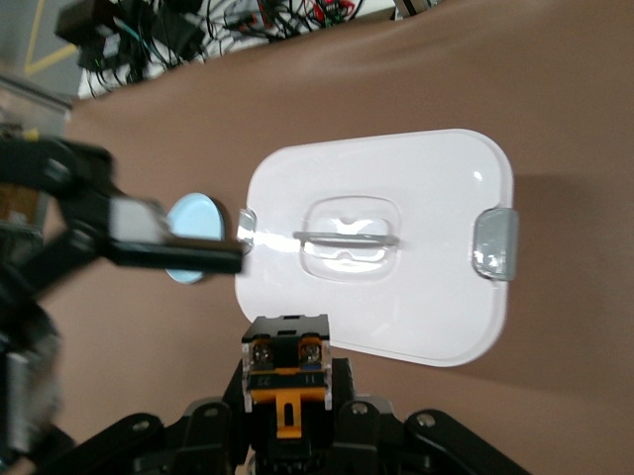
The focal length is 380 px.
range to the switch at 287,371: 12.3 cm
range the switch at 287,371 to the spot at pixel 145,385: 82.2 cm
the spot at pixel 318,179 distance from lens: 46.3 cm
